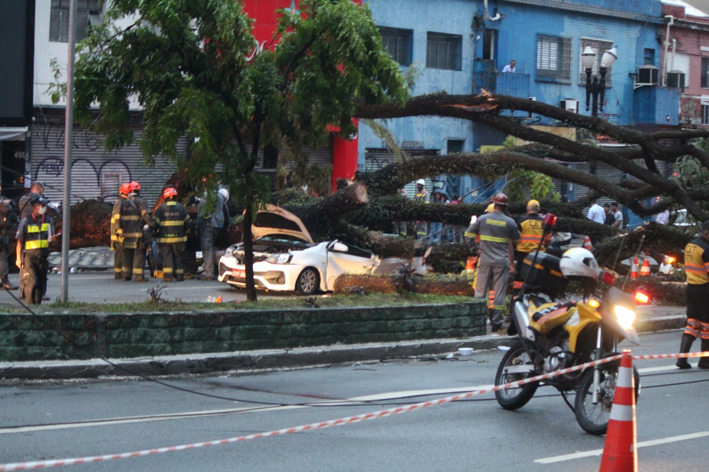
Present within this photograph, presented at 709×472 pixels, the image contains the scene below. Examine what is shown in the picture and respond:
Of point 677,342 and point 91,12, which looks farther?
point 91,12

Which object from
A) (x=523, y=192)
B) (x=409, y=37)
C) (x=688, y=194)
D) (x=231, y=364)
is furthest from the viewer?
(x=409, y=37)

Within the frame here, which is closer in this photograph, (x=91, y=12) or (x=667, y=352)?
(x=667, y=352)

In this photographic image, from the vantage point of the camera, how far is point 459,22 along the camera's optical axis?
1179 inches

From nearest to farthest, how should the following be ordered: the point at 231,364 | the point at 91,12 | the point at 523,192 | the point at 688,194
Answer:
the point at 231,364
the point at 688,194
the point at 523,192
the point at 91,12

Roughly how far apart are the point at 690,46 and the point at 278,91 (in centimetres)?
2933

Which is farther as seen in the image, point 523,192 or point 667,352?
point 523,192

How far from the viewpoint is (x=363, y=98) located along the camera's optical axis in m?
11.9

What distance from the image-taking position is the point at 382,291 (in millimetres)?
12516

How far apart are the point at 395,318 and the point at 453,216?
6.38 meters

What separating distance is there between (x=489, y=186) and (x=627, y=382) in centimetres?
2069

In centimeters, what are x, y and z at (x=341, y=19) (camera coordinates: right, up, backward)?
(-16, 254, -990)

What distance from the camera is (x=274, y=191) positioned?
2256cm

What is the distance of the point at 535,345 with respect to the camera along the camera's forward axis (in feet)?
23.9

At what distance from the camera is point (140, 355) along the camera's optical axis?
8945 mm

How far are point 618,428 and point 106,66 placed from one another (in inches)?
281

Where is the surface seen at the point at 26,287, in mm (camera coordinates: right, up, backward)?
(-4683, -740, -12078)

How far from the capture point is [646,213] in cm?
1593

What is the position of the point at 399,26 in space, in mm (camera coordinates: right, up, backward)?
(1533, 7106, -28672)

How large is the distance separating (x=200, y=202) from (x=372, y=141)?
10.8 meters

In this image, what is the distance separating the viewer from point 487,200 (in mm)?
19188

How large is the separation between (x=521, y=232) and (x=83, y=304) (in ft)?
21.2

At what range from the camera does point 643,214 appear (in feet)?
51.7
